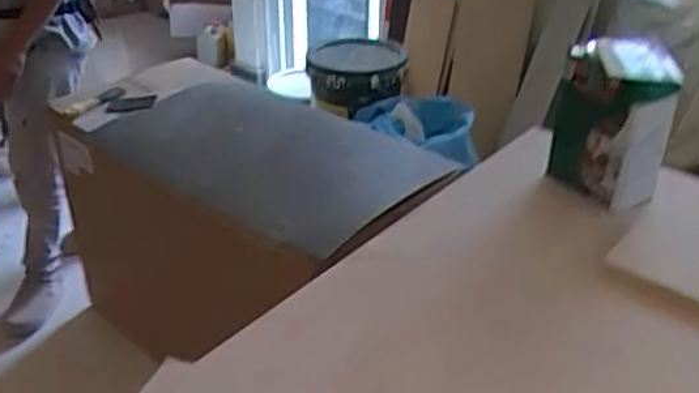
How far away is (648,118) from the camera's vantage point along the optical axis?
1.128m

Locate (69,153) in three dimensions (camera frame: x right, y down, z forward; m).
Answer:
(-0.755, -0.116, 1.993)

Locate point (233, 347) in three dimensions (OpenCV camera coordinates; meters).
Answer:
(-0.138, 0.180, 0.881)

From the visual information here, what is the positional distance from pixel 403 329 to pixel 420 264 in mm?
125

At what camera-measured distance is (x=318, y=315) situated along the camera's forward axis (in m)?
0.921

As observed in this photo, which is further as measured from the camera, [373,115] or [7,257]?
[7,257]

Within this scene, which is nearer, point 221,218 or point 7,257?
point 221,218

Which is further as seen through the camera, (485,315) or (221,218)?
(221,218)

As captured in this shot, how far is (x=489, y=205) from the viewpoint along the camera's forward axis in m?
1.136

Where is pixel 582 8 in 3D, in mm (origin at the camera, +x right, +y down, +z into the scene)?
(739, -598, 2373)

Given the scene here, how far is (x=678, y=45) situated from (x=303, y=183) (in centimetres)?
116.9

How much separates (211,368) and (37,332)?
1563mm

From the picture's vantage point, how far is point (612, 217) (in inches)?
45.66

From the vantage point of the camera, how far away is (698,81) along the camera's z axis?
2069 mm

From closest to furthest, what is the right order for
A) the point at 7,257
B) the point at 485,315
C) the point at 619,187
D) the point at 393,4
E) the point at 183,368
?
the point at 183,368 < the point at 485,315 < the point at 619,187 < the point at 7,257 < the point at 393,4

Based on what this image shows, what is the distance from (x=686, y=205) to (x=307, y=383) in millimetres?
690

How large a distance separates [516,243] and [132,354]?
1266mm

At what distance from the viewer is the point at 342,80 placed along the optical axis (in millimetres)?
2065

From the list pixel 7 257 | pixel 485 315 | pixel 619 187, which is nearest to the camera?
pixel 485 315

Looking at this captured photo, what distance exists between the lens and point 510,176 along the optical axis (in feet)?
3.943

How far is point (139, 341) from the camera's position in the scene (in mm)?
1939

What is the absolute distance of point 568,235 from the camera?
1101 millimetres

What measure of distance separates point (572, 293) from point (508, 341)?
126 mm
